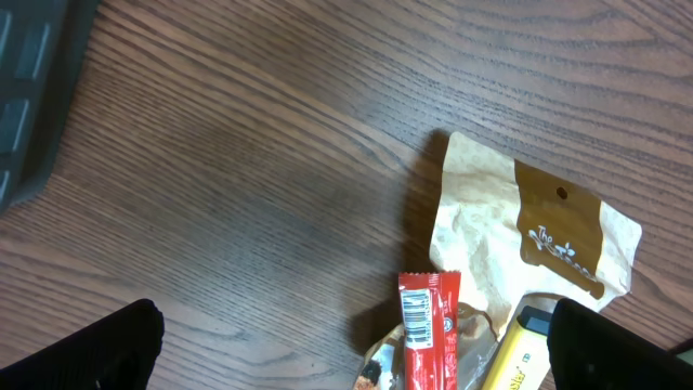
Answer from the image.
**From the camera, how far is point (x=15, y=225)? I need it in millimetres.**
219mm

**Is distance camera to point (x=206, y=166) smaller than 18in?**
yes

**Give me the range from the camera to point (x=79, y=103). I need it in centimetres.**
20.4cm

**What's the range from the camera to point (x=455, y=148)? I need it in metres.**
0.203m

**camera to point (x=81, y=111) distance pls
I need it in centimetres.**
20.5cm

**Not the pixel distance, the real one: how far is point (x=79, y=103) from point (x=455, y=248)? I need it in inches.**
9.1in

